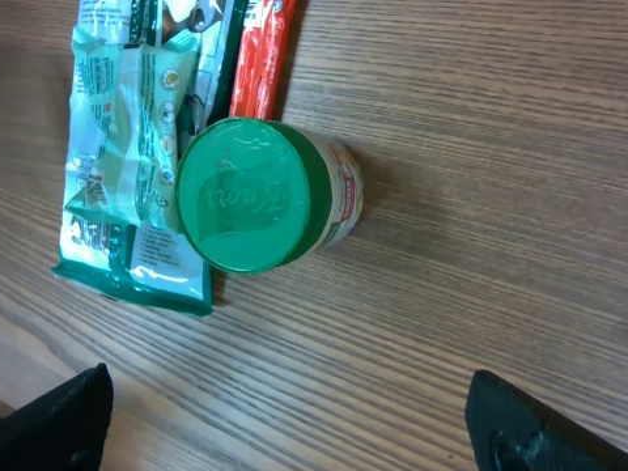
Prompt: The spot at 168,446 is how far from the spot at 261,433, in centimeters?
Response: 8.8

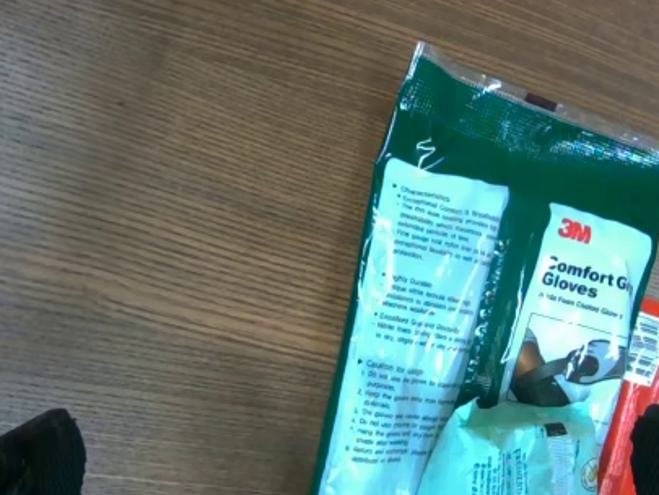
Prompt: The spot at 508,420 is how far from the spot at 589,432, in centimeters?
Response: 3.9

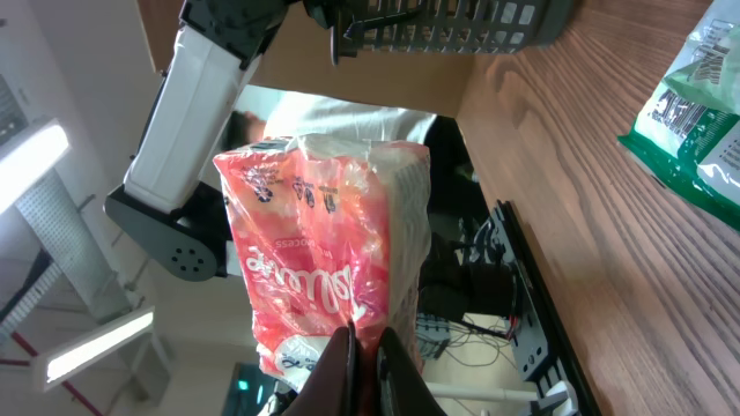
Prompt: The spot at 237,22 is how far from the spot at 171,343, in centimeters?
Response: 435.1

